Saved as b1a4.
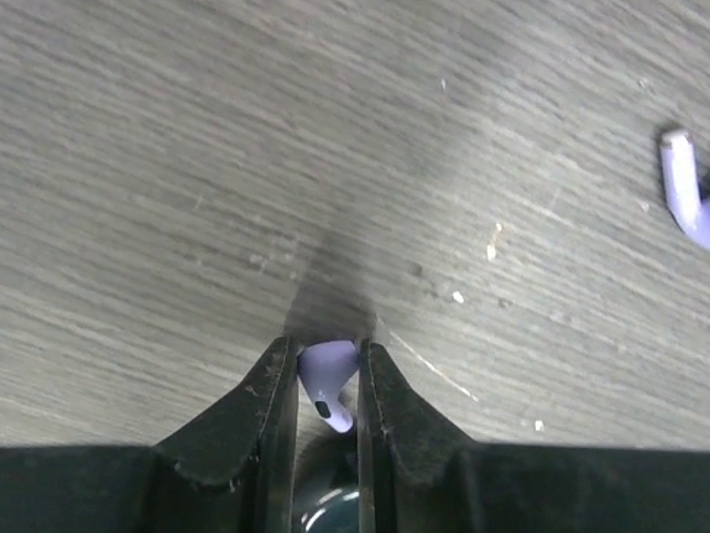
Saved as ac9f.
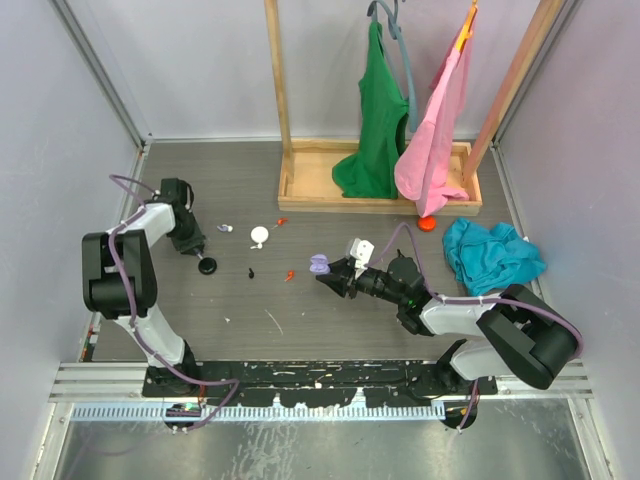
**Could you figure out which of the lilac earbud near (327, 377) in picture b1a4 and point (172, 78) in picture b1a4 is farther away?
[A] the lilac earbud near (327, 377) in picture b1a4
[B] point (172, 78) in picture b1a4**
A

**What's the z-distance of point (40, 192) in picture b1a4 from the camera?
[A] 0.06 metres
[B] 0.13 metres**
B

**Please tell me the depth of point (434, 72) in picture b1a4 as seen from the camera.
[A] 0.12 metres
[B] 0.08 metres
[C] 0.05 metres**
A

